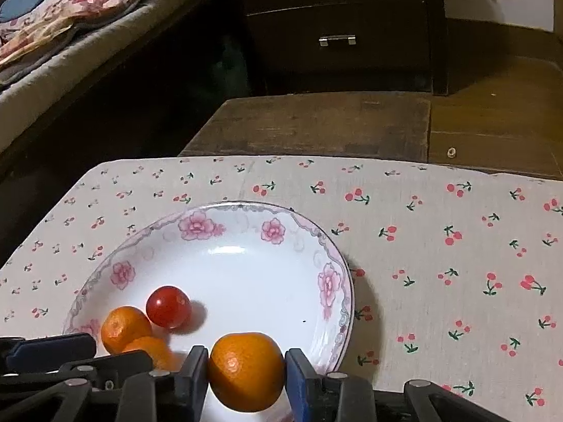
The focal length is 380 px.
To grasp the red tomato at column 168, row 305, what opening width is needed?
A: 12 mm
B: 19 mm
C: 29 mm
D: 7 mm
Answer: C: 29 mm
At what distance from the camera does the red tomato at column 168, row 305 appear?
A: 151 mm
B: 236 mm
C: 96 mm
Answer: B: 236 mm
